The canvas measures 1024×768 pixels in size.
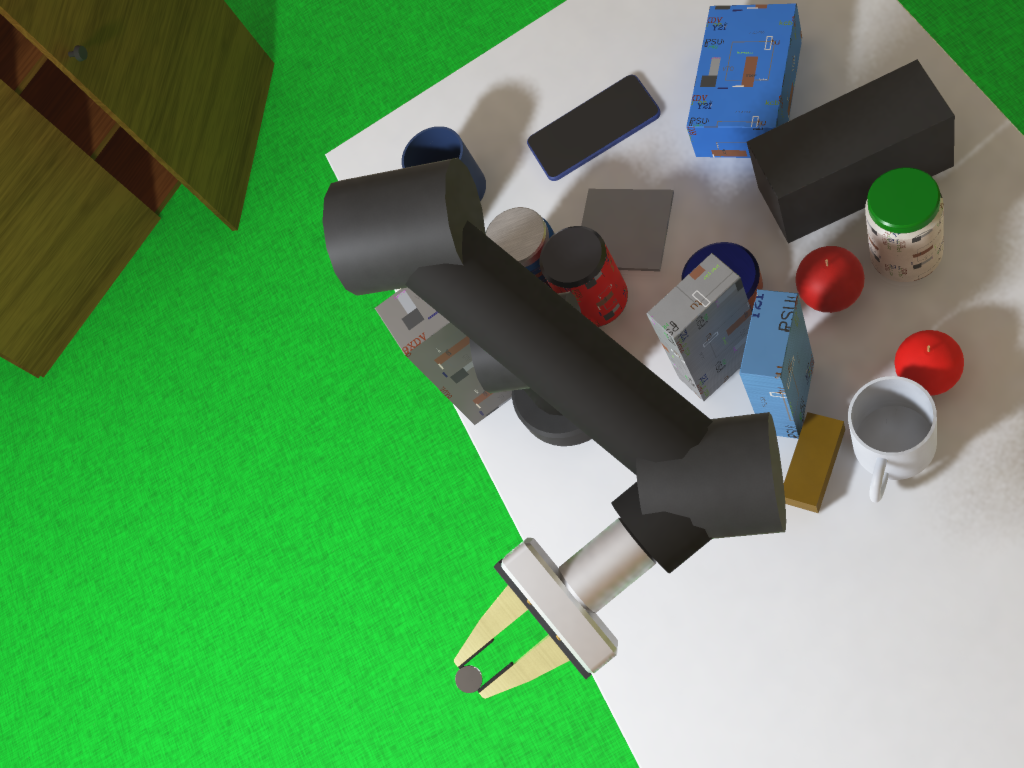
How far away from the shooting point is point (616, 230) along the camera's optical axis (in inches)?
55.04

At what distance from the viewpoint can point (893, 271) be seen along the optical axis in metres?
1.250

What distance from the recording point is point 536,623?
209.3 centimetres

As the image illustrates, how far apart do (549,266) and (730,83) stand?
0.997ft

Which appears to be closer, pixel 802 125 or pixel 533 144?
pixel 802 125

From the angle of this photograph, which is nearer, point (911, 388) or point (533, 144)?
point (911, 388)

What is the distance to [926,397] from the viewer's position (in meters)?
1.146

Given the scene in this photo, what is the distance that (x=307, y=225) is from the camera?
2584 mm

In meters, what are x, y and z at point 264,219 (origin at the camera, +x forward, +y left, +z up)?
(2.628, 0.540, 0.359)

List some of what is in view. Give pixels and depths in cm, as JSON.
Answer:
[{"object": "coin", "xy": [468, 679], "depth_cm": 91.9}]

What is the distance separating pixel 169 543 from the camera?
7.847 feet

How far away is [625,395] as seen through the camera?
875 millimetres

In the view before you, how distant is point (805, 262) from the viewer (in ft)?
4.110

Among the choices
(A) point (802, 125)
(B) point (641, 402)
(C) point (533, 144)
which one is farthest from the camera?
(C) point (533, 144)

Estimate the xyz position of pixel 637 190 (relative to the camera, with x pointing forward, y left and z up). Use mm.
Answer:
(1409, -147, 226)

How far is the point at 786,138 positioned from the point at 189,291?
1.677m

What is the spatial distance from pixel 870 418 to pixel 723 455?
16.49 inches

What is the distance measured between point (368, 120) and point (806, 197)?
5.128 feet
